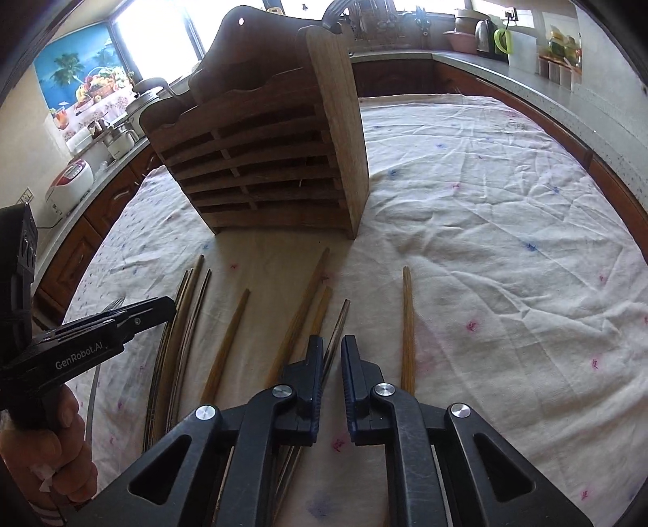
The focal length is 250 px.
the slim dark chopstick at (339, 324)–the point at (184, 411) distance - 11.4 cm
the slim dark chopstick at (339, 324) z-depth - 13.6 cm
the point at (163, 373) depth from viewpoint - 13.8 cm
the point at (201, 416) depth (from camera) - 6.3 cm
the point at (245, 236) minus the point at (426, 398) depth - 10.0 cm
